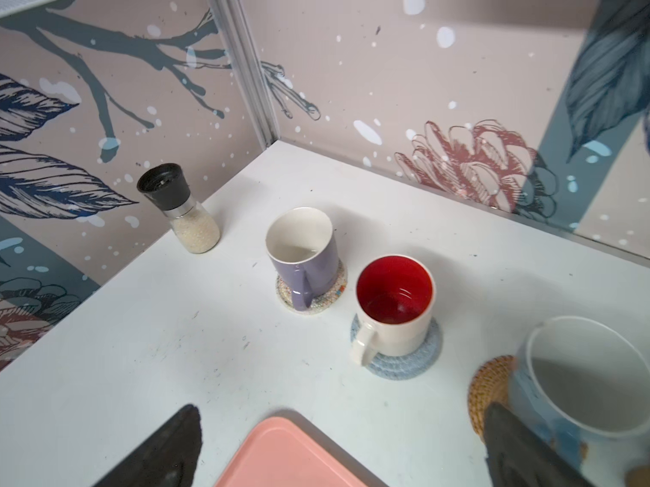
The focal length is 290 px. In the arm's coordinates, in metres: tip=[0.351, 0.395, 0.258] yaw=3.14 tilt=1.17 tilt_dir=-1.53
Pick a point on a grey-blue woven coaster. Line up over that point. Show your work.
Grey-blue woven coaster: pixel (393, 367)
Going straight down, the gripper lands at: (367, 481)
Offset right in the image ≈ 0.035 m
Offset up in the image ≈ 0.100 m
Image right, in the arm's axes = (cos(yaw), sin(yaw)) = (cos(3.14), sin(3.14)) = (-1.000, 0.002)
Image up, in the arm's axes = (-sin(yaw), cos(yaw)) = (-0.002, -1.000)
Move = offset right × image right + offset up × image up = 0.035 × (-1.000, 0.002) + 0.100 × (-0.002, -1.000) = (-0.035, -0.100) m
New position = tip + move = (0.351, 0.395) + (-0.035, -0.100) = (0.316, 0.295) m
Distance to move = √((-0.035)² + (-0.100)²) = 0.106 m
Lined up before the move (within 0.02 m)? 0.106 ≥ 0.02, so no
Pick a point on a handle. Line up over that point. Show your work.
Handle: pixel (364, 351)
Going straight down, the gripper lands at: (367, 481)
Offset right in the image ≈ 0.004 m
Offset up in the image ≈ 0.095 m
Image right, in the arm's axes = (cos(yaw), sin(yaw)) = (cos(3.14), sin(3.14)) = (-1.000, 0.002)
Image up, in the arm's axes = (-sin(yaw), cos(yaw)) = (-0.002, -1.000)
Move = offset right × image right + offset up × image up = 0.004 × (-1.000, 0.002) + 0.095 × (-0.002, -1.000) = (-0.004, -0.095) m
New position = tip + move = (0.351, 0.395) + (-0.004, -0.095) = (0.347, 0.300) m
Distance to move = √((-0.004)² + (-0.095)²) = 0.095 m
Lined up before the move (within 0.02 m)? 0.095 ≥ 0.02, so no
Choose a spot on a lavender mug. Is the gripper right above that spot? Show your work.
Lavender mug: pixel (307, 241)
Going straight down, the gripper lands at: (367, 481)
Offset right in the image ≈ -0.070 m
Offset up in the image ≈ 0.256 m
Image right, in the arm's axes = (cos(yaw), sin(yaw)) = (cos(3.14), sin(3.14)) = (-1.000, 0.002)
Image up, in the arm's axes = (-sin(yaw), cos(yaw)) = (-0.002, -1.000)
Move = offset right × image right + offset up × image up = -0.070 × (-1.000, 0.002) + 0.256 × (-0.002, -1.000) = (0.069, -0.256) m
New position = tip + move = (0.351, 0.395) + (0.069, -0.256) = (0.420, 0.139) m
Distance to move = √(0.069² + (-0.256)²) = 0.265 m
Lined up (within 0.02 m)? 0.265 ≥ 0.02, so no
